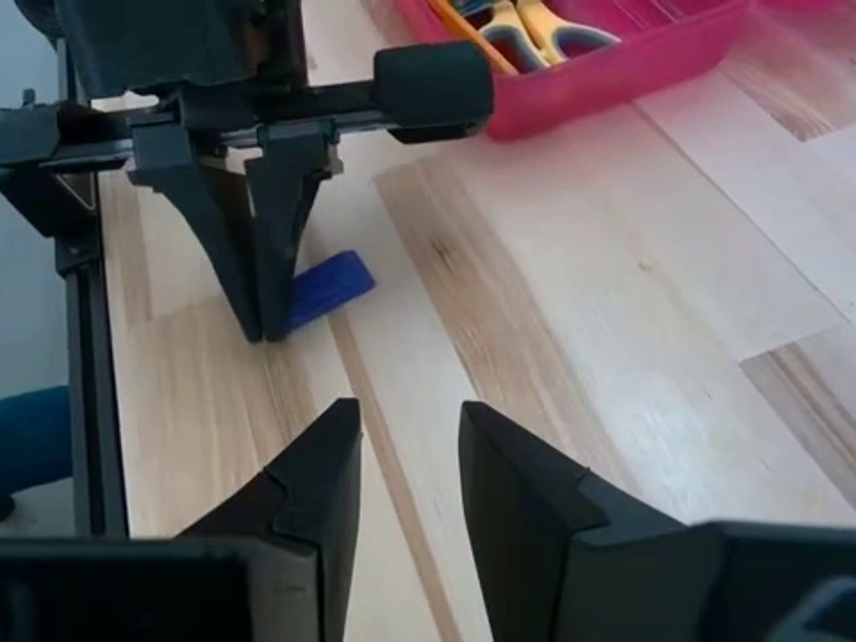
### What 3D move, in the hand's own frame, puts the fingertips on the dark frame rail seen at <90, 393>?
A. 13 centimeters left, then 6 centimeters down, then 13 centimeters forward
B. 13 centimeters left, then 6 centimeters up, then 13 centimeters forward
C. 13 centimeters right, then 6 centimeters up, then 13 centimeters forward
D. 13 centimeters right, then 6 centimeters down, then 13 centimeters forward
A.

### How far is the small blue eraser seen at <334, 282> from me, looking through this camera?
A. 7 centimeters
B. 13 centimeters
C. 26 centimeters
C.

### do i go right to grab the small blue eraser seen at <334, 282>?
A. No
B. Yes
A.

